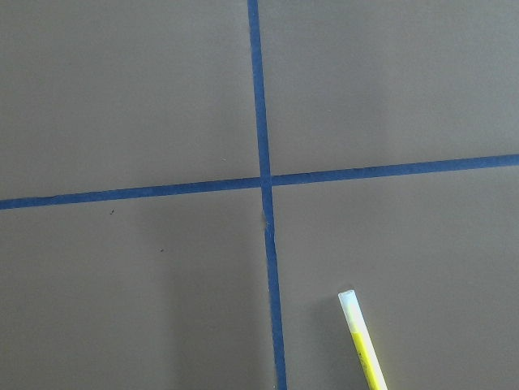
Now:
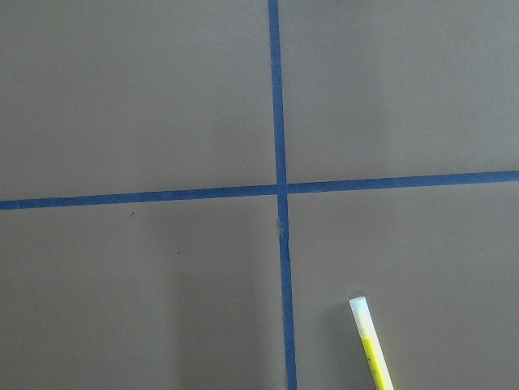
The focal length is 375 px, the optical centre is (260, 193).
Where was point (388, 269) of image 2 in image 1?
[377, 261]
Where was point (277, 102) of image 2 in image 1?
[259, 91]
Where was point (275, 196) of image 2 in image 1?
[259, 189]
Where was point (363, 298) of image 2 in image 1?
[352, 292]
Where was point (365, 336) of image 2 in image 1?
[355, 331]
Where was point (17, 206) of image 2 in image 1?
out of view
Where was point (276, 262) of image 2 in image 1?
[261, 257]
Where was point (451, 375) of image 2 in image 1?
[444, 368]
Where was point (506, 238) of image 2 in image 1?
[499, 225]
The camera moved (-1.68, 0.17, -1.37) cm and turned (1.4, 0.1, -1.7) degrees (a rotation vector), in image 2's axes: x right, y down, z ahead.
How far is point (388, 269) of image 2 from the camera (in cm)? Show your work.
In image 1: (377, 261)
Lens distortion: small
With the camera's turn undone = (377, 261) rotated by (-1.4, -0.1, 1.7) degrees = (375, 274)
Parallax in x = 375 - 388 = -13 px
Pixels from centre = 375 - 260 = 115 px
Depth = (focal length * move right - pixels from centre * move ahead) / parallax = (375 * (-1.68) - 115 * (-1.37)) / (-13) = (-630 - (-157.55)) / (-13) = -472.45 / (-13) = 36.3 cm
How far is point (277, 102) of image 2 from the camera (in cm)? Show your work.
In image 1: (259, 91)
Lens distortion: small
With the camera's turn undone = (259, 91) rotated by (-1.4, -0.1, 1.7) degrees = (261, 101)
Parallax in x = 261 - 277 = -16 px
Pixels from centre = 261 - 260 = 1 px
Depth = (focal length * move right - pixels from centre * move ahead) / parallax = (375 * (-1.68) - 1 * (-1.37)) / (-16) = (-630 - (-1.37)) / (-16) = -628.63 / (-16) = 39.3 cm
